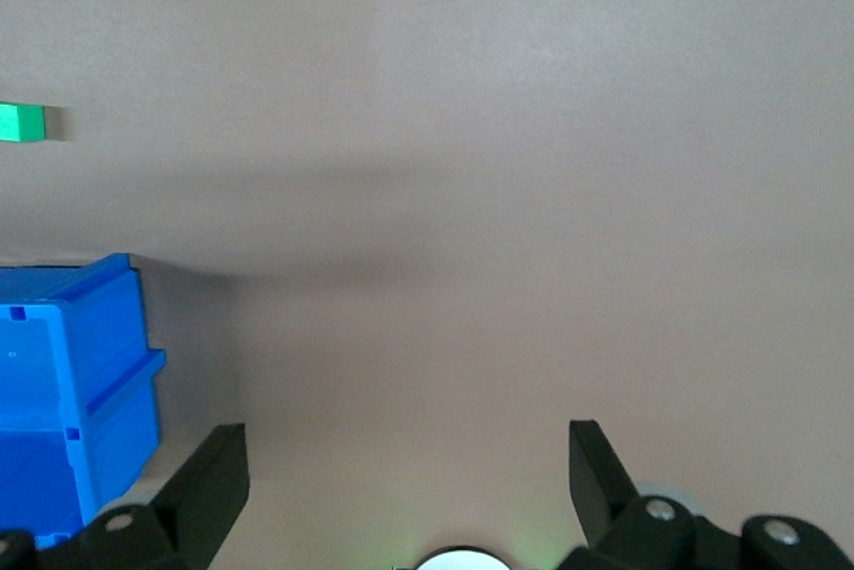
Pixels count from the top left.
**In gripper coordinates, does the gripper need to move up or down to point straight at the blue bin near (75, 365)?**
down

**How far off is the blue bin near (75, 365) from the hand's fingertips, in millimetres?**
445 millimeters

